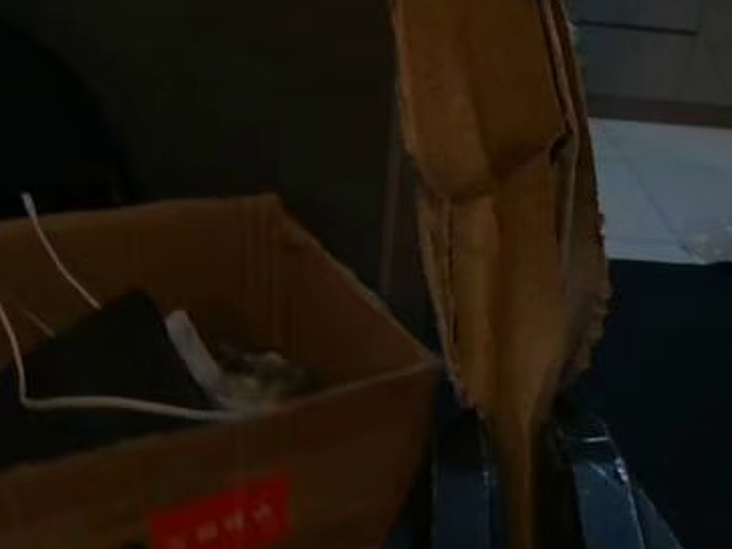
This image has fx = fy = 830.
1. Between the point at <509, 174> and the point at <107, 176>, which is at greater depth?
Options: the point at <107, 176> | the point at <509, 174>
the point at <107, 176>
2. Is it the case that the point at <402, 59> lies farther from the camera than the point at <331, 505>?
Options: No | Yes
No
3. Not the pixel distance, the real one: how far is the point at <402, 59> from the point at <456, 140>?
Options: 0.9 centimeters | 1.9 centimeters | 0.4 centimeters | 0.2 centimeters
1.9 centimeters
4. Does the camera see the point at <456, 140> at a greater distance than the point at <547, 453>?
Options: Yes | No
Yes
